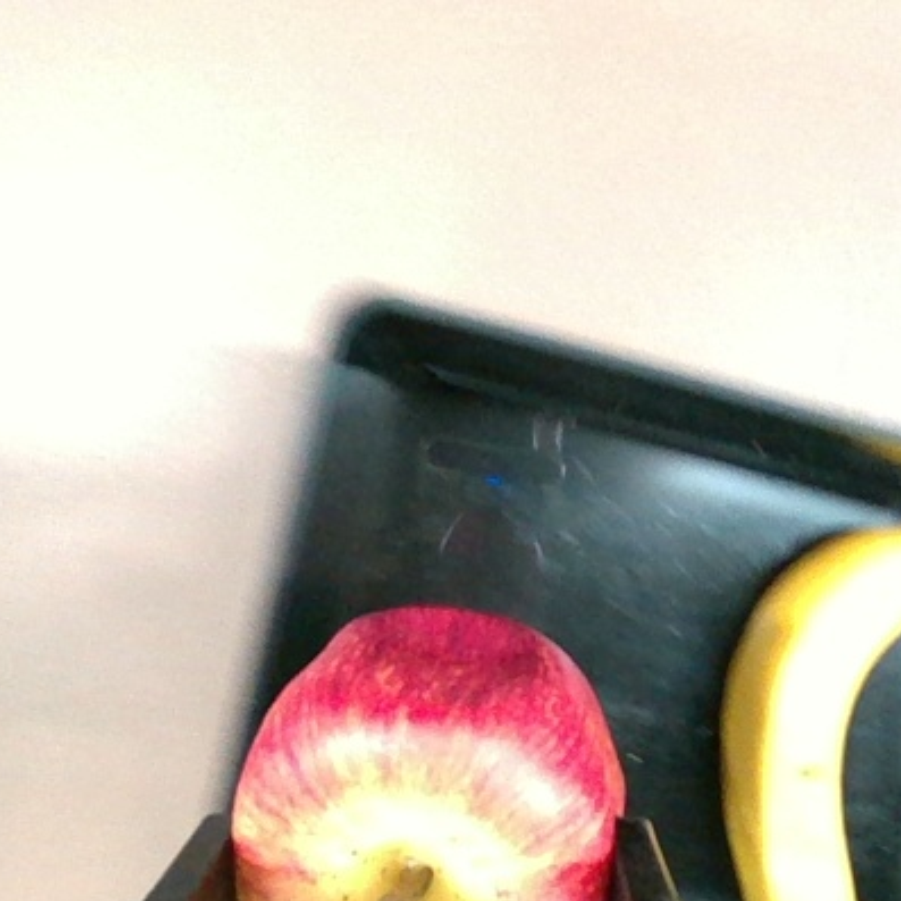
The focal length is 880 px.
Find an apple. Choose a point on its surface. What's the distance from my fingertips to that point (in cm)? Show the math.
Where the fingertips would meet: at (424, 887), depth: about 16.4 cm
Apple: at (427, 818), depth: about 13.6 cm
Forward = object depth - fingertip depth = 13.6 - 16.4 = -2.8 cm
Right of the fingertips: about 0.2 cm
Down from the fingertips: about -2.1 cm
Distance = sqrt(forward^2 + right^2 + down^2) = sqrt((-2.8)^2 + 0.2^2 + (-2.1)^2) = 3.5 cm
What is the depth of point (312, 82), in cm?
32.0
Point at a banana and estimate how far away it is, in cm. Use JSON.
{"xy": [813, 727], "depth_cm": 30.3}
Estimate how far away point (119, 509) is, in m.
0.343
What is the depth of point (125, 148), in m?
0.326
